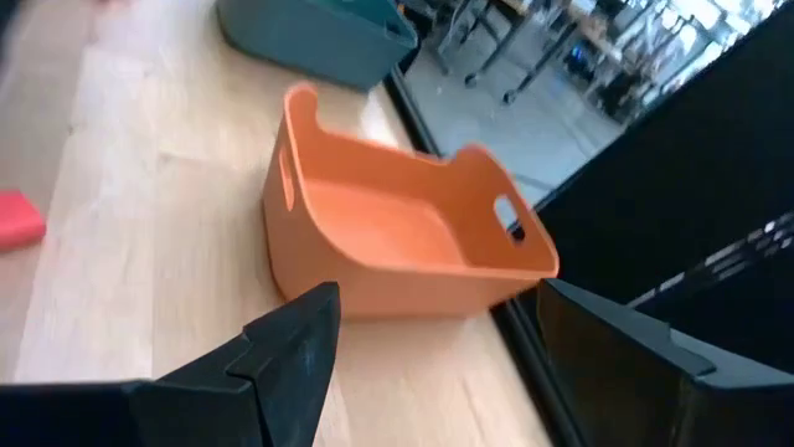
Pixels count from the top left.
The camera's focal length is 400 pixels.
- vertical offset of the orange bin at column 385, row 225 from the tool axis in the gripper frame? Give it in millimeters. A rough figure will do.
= 63 down
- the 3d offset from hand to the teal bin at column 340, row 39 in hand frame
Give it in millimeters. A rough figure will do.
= 70 left, 90 up, 343 forward
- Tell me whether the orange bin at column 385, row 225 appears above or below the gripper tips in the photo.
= Above
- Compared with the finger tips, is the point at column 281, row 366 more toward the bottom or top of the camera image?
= Bottom
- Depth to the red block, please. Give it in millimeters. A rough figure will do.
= 178
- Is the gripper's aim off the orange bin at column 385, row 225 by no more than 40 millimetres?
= No
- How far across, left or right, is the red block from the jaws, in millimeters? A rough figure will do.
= 179 left
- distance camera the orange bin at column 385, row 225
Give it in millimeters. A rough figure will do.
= 339
